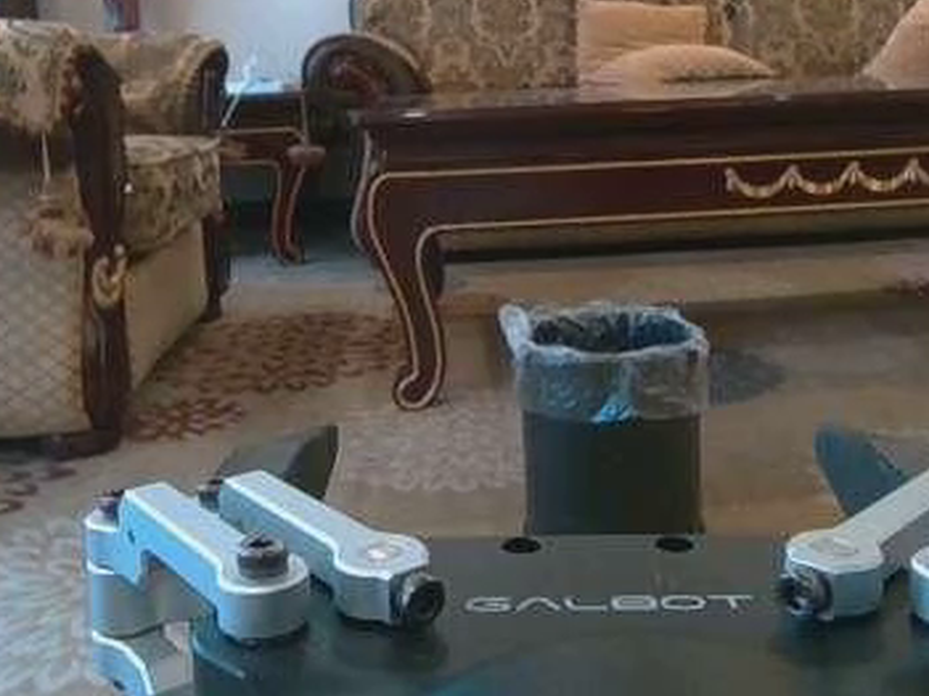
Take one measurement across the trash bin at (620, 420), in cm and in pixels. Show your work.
Actual span: about 20.6 cm
Edge pixels: (522, 420), (700, 420)
Span in pixels = 700 - 522 = 178 px
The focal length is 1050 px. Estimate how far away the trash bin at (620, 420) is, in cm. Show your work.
Depth = focal length * actual span / span in pixels = 1050 * 20.6 / 178 = 121.5 cm
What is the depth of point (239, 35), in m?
3.76
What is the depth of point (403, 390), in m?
1.80
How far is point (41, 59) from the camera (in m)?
1.41
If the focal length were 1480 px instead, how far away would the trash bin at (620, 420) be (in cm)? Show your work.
Depth = focal length * actual span / span in pixels = 1480 * 20.6 / 178 = 171.3 cm
